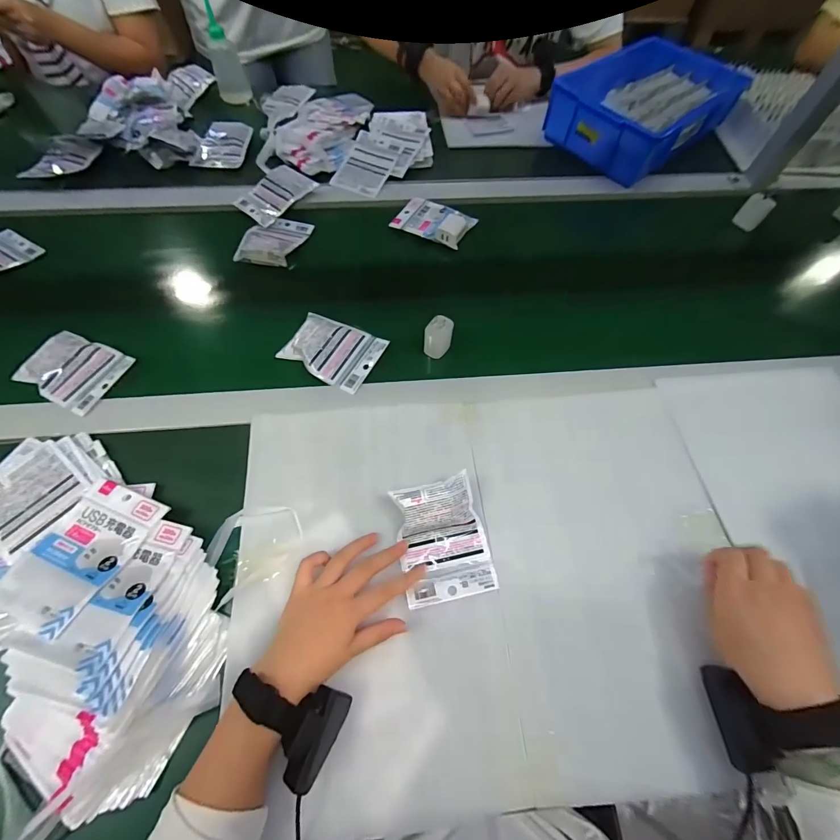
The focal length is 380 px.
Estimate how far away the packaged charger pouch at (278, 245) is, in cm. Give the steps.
Opposite edges: (233, 260), (314, 227)
Actual size ~ 15.1 cm
Apparent size = sqrt((314 - 233)**2 + (260 - 227)**2) = 87 px
Depth = focal length * actual size / apparent size = 380 * 15.1 / 87 = 66.0 cm
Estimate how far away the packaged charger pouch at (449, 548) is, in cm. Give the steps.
Opposite edges: (427, 484), (456, 599)
Actual size ~ 12.8 cm
Apparent size = sqrt((456 - 427)**2 + (599 - 484)**2) = 119 px
Depth = focal length * actual size / apparent size = 380 * 12.8 / 119 = 40.9 cm
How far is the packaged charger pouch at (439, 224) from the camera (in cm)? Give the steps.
Opposite edges: (389, 225), (478, 221)
Actual size ~ 15.9 cm
Apparent size = sqrt((478 - 389)**2 + (225 - 221)**2) = 89 px
Depth = focal length * actual size / apparent size = 380 * 15.9 / 89 = 67.9 cm
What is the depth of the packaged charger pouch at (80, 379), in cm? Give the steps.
Opposite edges: (12, 379), (135, 359)
Actual size ~ 16.9 cm
Apparent size = sqrt((135 - 12)**2 + (379 - 359)**2) = 125 px
Depth = focal length * actual size / apparent size = 380 * 16.9 / 125 = 51.4 cm
